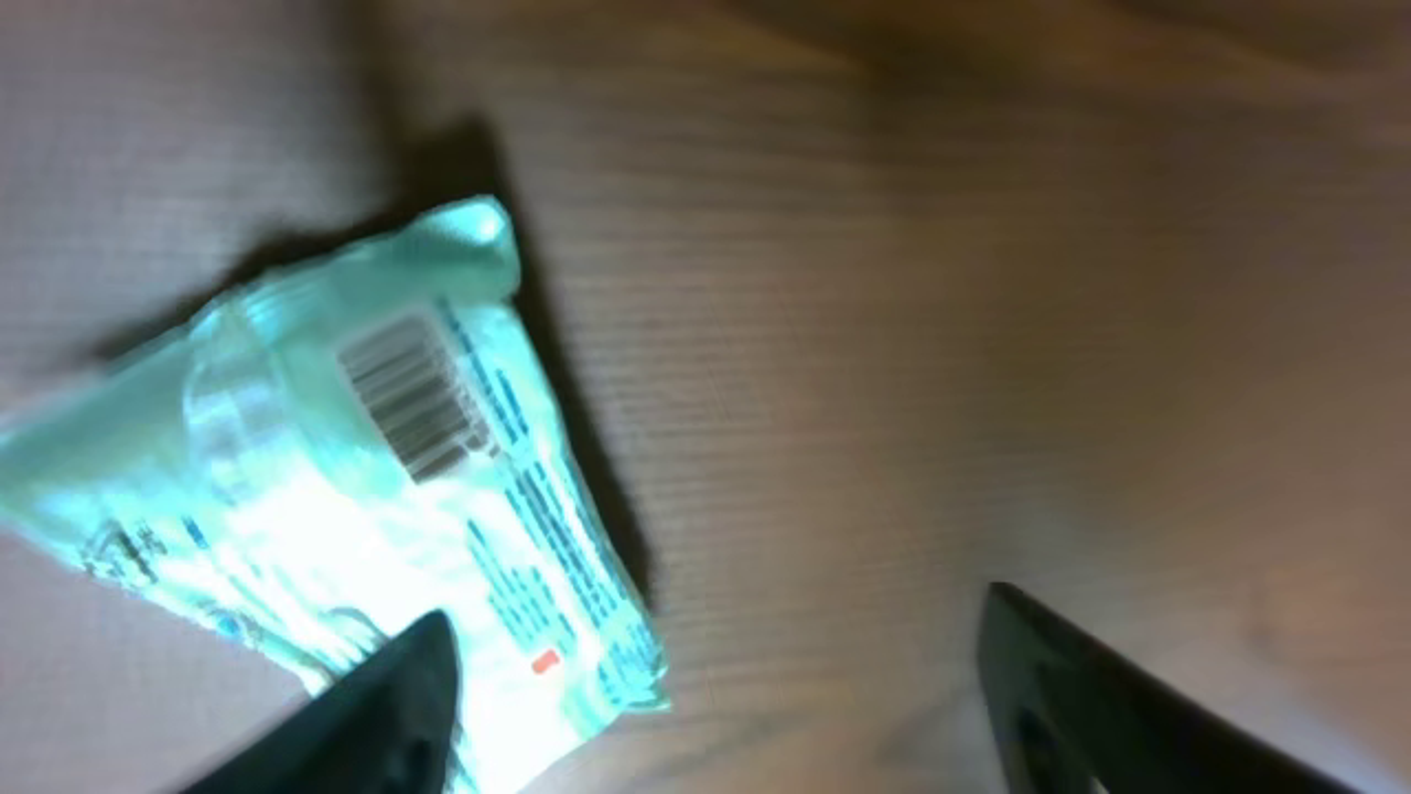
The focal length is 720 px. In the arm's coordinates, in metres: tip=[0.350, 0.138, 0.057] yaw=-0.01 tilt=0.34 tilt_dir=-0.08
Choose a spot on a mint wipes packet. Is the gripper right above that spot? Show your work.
Mint wipes packet: pixel (305, 477)
Going straight down, the gripper lands at: (594, 424)
Offset right in the picture: about -0.048 m
Offset up in the picture: about 0.019 m (as if seen from straight overhead; perspective puts the point's pixel below the landing spot)
Picture right, in the arm's axes = (cos(yaw), sin(yaw)) = (cos(-0.01), sin(-0.01)) = (1.000, -0.010)
Picture up, in the arm's axes = (-sin(yaw), cos(yaw)) = (0.010, 1.000)
Move = offset right * picture right + offset up * picture up = -0.048 * (1.000, -0.010) + 0.019 * (0.010, 1.000) = (-0.048, 0.019) m
Goal = tip + move = (0.350, 0.138) + (-0.048, 0.019) = (0.302, 0.157) m
Distance to move = sqrt((-0.048)^2 + 0.019^2) = 0.052 m
Lined up (within 0.02 m)? 0.052 >= 0.02, so no
